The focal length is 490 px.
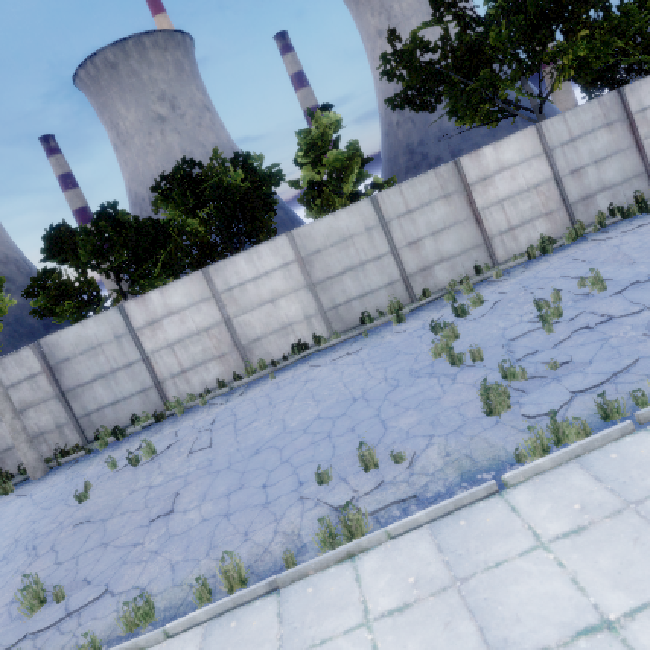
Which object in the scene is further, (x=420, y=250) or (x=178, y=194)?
(x=178, y=194)

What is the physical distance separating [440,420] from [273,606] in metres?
3.92

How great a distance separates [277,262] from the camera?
15.4 m

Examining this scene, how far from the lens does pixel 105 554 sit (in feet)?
29.6

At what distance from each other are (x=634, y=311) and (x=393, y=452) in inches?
210

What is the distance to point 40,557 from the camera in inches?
391

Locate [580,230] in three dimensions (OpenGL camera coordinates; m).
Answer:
(7.88, 3.03, -15.30)

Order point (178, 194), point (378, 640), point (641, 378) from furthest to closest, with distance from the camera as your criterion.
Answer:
point (178, 194) → point (641, 378) → point (378, 640)

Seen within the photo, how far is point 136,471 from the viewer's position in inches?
473

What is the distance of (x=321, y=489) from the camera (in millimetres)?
8189

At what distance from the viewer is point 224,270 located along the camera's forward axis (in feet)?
50.1

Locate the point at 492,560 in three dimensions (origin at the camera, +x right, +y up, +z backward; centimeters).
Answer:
(175, -244, -565)

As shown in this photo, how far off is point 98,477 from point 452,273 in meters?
11.9

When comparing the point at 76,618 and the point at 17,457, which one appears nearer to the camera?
the point at 76,618

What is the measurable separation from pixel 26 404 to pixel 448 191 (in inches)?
591

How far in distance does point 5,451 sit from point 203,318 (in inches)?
300

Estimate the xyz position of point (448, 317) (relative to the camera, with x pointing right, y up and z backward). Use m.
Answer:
(3.28, 0.30, -13.43)

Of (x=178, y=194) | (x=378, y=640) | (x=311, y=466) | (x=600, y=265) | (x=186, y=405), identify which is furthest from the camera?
(x=178, y=194)

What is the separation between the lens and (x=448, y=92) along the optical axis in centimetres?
1877

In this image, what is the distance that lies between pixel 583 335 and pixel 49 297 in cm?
1609

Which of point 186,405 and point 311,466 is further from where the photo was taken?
point 186,405

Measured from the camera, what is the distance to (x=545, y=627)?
188 inches

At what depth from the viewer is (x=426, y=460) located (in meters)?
7.79
